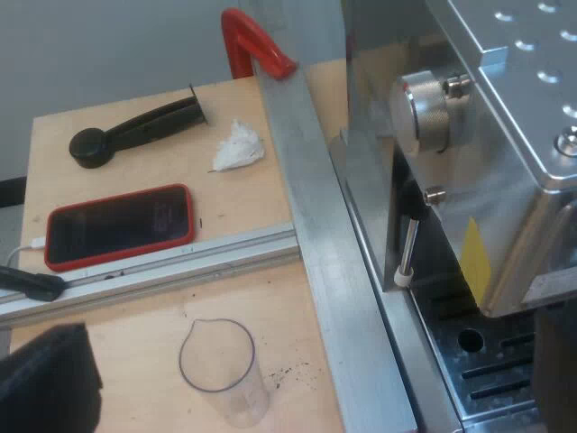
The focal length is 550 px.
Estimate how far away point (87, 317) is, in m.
0.527
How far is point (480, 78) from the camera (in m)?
0.190
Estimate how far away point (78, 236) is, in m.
0.568
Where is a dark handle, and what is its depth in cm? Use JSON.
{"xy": [173, 117], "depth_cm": 64.6}
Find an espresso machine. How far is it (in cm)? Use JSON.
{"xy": [453, 157], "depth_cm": 23.0}
